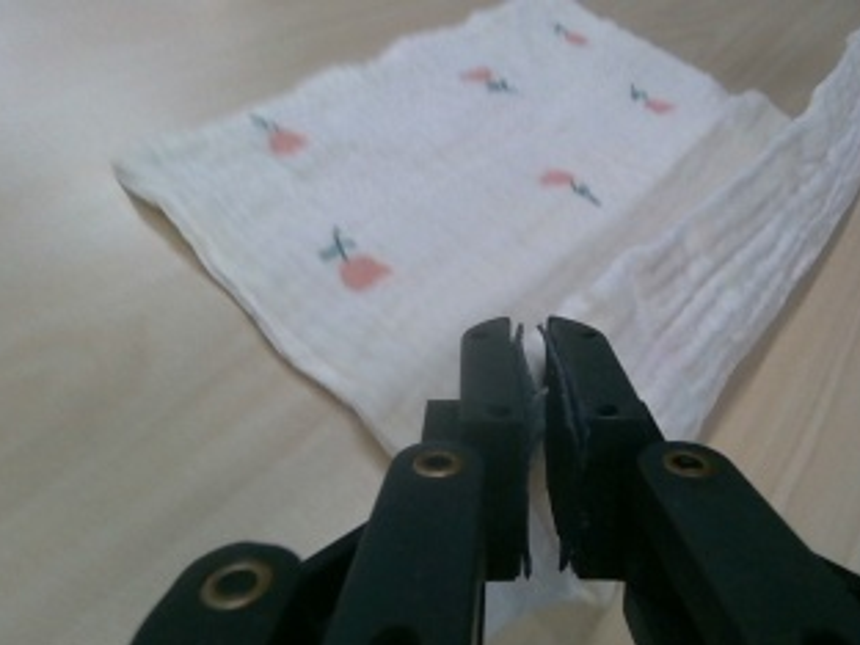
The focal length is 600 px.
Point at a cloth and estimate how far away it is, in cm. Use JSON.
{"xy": [522, 172], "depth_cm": 24.8}
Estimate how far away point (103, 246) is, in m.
0.19
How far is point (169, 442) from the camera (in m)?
0.15
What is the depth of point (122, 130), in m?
0.23
